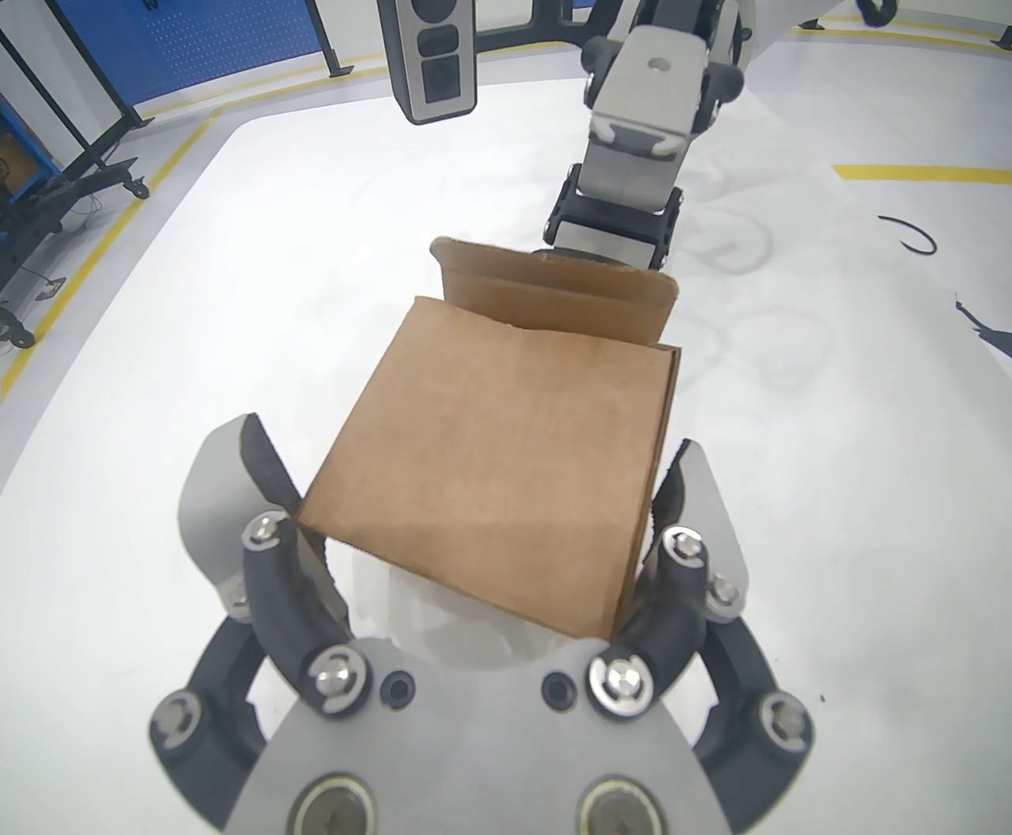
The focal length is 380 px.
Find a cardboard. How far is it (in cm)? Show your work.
Pixel: (493, 459)
Opposite edges: (452, 588), (584, 261)
Apparent span = √((584 − 452)² + (588 − 261)²) = 353 px
Actual span ≈ 9.3 cm
Distance from the camera = focal length × actual span ÷ apparent span = 380 × 9.3 ÷ 353 = 10.0 cm
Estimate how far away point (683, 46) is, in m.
0.10
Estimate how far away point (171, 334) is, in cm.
25.5
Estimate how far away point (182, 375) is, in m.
0.23
